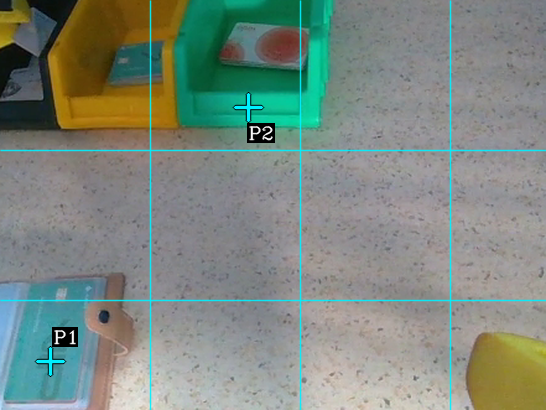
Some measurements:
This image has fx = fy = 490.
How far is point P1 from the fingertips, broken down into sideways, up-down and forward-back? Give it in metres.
The TCP reaches point P1 after a tool-frame translation of 0.122 meters left, 0.196 meters down and 0.182 meters forward.
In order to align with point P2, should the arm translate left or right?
To line up with point P2, the gripper must shift right.
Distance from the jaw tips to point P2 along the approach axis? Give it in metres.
Point P2 lies ahead of the gripper tips, along the gripper axis, by 0.318 meters.
